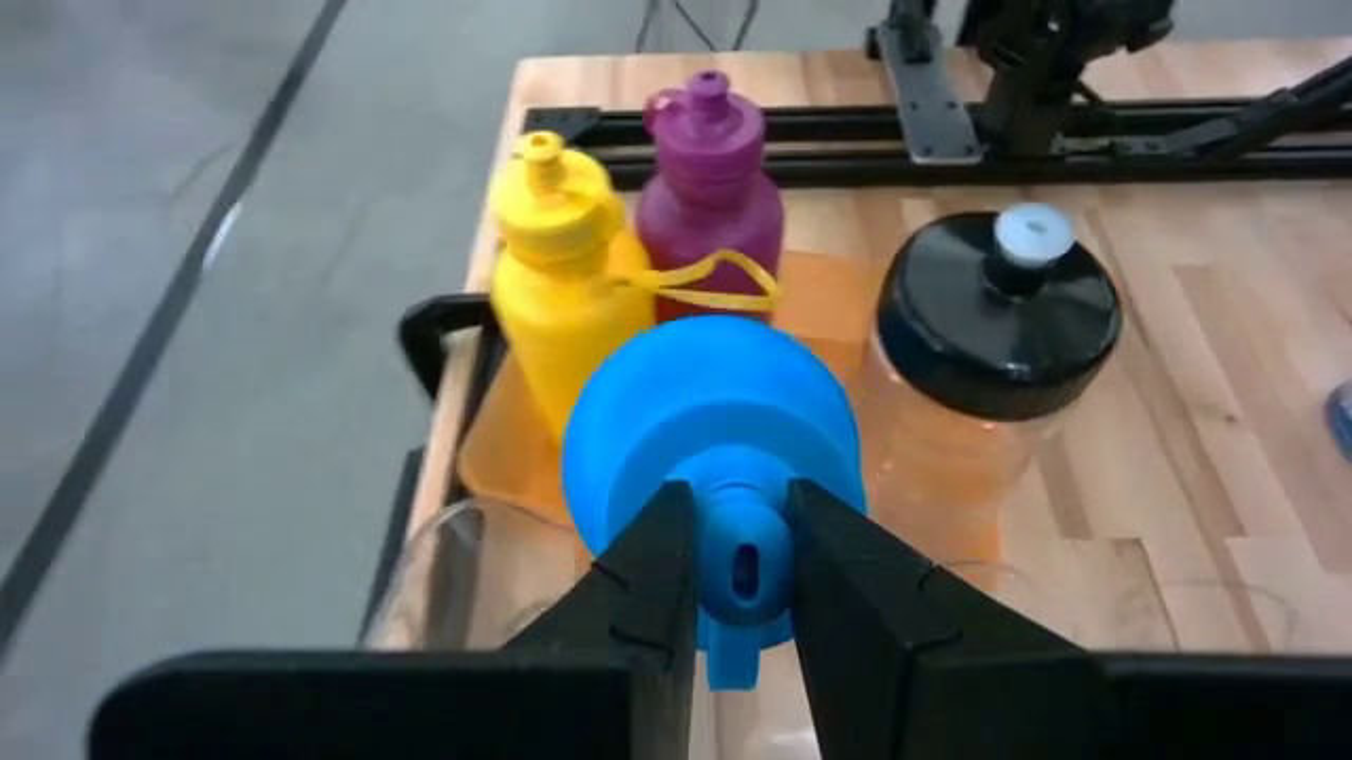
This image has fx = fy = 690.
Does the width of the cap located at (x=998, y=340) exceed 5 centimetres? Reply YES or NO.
YES
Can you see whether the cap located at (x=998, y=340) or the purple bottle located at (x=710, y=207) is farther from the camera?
The purple bottle is further away.
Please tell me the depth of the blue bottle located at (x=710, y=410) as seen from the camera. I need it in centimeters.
About 10.9 centimetres from the camera.
